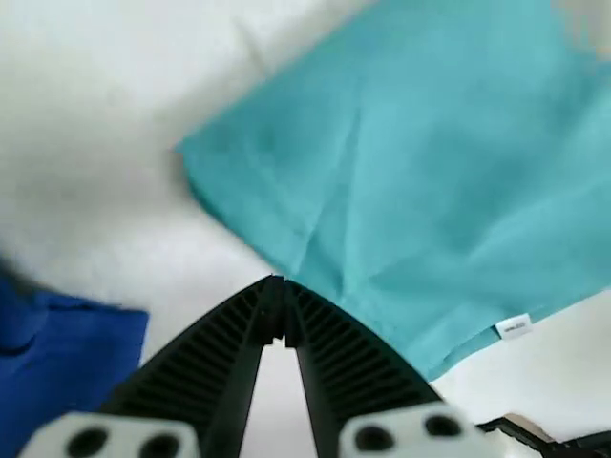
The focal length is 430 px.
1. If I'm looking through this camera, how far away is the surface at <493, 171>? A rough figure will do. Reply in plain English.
The surface at <493, 171> appears at a camera distance of 0.15 m.
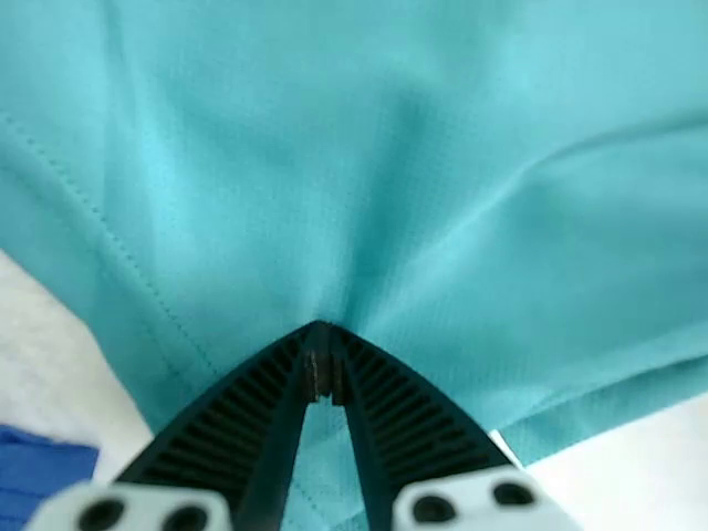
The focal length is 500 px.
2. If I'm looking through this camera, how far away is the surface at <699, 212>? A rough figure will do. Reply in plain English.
The surface at <699, 212> appears at a camera distance of 0.13 m.
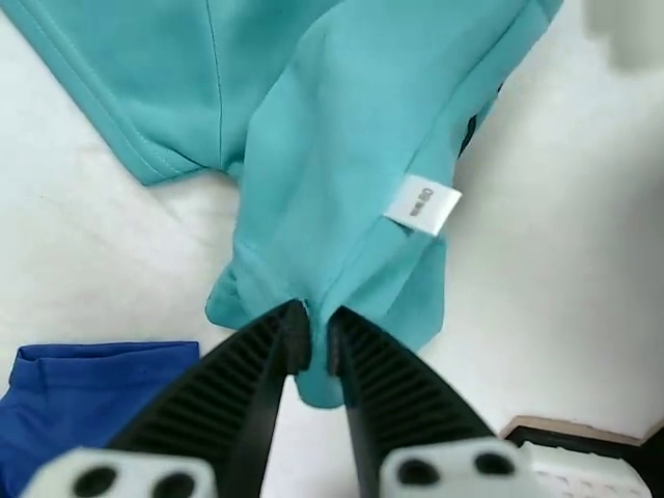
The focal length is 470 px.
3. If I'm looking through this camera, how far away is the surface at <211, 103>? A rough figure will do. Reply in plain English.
The surface at <211, 103> appears at a camera distance of 0.21 m.
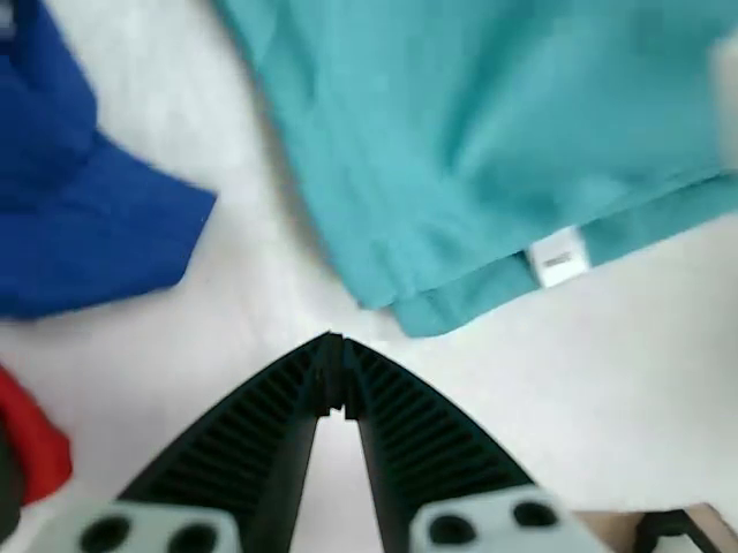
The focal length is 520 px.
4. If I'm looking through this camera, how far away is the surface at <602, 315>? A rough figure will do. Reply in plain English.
The surface at <602, 315> appears at a camera distance of 0.16 m.
